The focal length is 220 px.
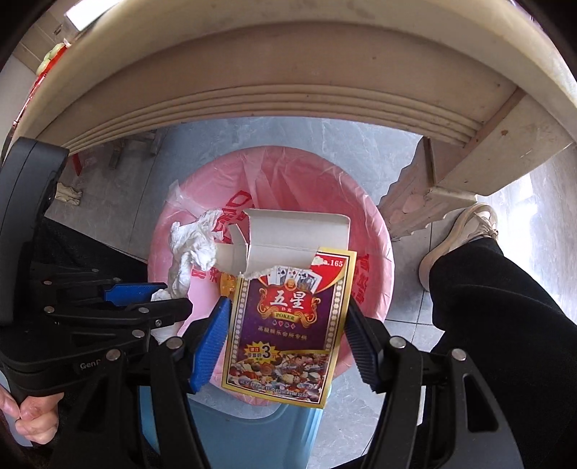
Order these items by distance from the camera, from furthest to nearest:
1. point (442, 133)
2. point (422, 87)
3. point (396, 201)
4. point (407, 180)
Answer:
point (396, 201)
point (407, 180)
point (442, 133)
point (422, 87)

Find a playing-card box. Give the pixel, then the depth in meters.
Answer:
(288,324), 0.104 meters

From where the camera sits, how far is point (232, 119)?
554 millimetres

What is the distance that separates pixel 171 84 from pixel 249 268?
0.129m

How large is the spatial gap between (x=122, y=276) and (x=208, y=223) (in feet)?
0.834

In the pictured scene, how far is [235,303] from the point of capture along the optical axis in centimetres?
11.2

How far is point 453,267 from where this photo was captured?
11.15 inches

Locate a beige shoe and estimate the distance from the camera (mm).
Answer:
(461,231), 367 mm

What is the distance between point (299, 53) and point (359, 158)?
453mm

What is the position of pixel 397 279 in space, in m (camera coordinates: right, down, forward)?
(0.240, 0.078, 0.429)

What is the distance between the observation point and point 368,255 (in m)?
0.213

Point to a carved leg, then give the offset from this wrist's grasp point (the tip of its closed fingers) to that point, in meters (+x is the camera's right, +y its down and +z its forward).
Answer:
(414, 194), offset (0.146, -0.092, 0.089)

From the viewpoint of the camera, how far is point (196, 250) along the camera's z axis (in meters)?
0.136

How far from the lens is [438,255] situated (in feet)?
1.212

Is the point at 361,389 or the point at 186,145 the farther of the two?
the point at 186,145

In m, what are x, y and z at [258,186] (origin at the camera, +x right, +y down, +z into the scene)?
(-0.034, -0.071, 0.271)

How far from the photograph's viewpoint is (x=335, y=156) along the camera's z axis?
1.611 ft

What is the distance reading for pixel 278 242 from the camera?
5.08 inches

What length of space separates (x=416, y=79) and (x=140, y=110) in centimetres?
19.1

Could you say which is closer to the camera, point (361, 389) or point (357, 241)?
point (357, 241)
